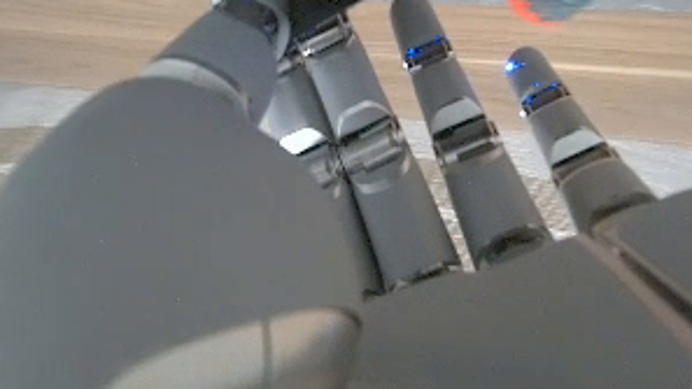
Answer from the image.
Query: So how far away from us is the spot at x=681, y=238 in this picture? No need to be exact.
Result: I'd estimate 0.07 meters.
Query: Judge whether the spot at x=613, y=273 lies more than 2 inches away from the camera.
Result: Yes.
